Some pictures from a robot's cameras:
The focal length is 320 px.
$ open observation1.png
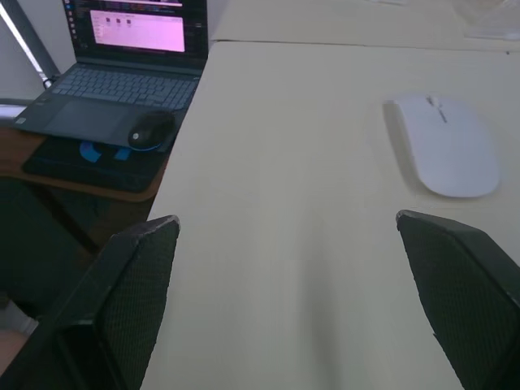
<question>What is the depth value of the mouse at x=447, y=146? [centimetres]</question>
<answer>23.2</answer>
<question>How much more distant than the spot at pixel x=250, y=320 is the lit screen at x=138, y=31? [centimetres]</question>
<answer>50.7</answer>
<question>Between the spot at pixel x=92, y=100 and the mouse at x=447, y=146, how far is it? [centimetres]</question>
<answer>62.0</answer>
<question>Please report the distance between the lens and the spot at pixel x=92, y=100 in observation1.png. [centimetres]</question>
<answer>61.6</answer>
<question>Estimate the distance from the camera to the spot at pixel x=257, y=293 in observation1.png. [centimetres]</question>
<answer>17.5</answer>
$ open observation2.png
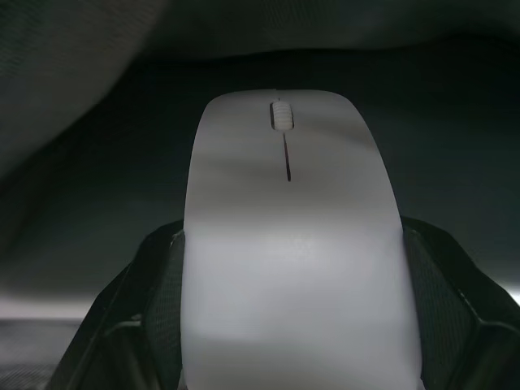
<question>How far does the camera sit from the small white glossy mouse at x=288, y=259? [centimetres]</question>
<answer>7.4</answer>
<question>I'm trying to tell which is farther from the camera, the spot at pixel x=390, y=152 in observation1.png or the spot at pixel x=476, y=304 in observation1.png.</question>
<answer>spot at pixel x=390, y=152 in observation1.png</answer>
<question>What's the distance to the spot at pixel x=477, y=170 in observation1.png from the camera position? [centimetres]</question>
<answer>22.1</answer>
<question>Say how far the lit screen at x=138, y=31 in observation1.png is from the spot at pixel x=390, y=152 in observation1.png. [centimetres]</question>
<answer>64.2</answer>
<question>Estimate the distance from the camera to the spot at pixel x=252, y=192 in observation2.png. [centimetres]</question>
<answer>8.2</answer>
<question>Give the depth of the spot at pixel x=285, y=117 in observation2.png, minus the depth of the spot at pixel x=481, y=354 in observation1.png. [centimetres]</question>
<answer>3.2</answer>
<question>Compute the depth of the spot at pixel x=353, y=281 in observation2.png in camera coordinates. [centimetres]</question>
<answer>7.2</answer>
